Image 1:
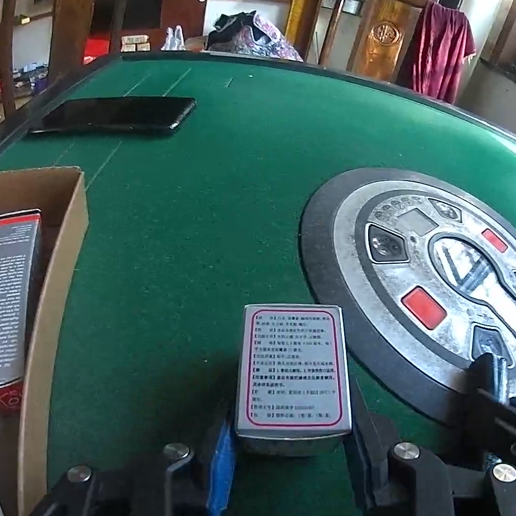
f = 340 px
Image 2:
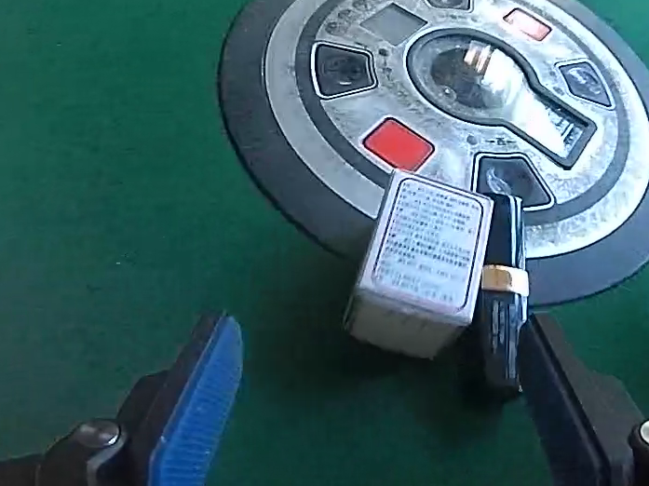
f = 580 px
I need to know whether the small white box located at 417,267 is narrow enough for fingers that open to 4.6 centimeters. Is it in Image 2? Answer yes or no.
Yes.
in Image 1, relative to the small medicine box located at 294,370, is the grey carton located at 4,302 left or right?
left
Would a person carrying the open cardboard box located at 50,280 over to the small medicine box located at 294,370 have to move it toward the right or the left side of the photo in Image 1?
right
